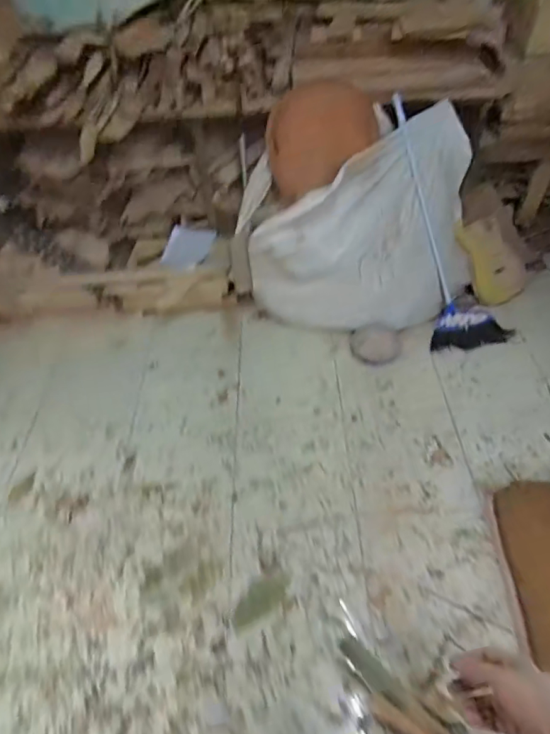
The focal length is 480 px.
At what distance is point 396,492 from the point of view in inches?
60.50

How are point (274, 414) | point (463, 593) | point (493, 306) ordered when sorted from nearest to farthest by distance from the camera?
point (463, 593) → point (274, 414) → point (493, 306)

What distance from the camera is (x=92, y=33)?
177.7 cm

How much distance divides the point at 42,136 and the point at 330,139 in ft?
3.802

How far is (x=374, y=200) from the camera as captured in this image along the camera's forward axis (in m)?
1.709

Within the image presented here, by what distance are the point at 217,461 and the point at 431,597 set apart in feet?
2.541

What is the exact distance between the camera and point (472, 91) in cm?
172.1

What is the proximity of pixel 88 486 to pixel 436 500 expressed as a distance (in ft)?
3.784

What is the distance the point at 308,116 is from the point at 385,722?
1.808m

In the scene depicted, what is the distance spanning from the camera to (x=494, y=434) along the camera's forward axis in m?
1.644

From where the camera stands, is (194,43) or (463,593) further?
(194,43)

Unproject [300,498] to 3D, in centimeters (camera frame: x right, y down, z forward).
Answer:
(8.2, 42.1, 152.5)

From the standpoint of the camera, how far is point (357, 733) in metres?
1.124

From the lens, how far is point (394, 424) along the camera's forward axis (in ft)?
5.485

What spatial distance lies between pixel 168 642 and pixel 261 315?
1.248m

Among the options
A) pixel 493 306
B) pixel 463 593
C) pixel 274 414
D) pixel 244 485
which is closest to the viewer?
pixel 463 593

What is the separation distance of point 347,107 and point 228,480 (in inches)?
53.88

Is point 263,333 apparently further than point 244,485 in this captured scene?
Yes

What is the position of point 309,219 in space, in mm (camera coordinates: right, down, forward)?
(120, -518, 1668)

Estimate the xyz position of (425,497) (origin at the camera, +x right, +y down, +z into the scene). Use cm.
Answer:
(48.3, 42.0, 153.0)

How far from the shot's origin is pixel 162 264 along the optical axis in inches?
83.64

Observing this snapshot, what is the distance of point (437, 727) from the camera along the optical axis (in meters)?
1.041

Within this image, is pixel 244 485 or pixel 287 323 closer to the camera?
pixel 244 485
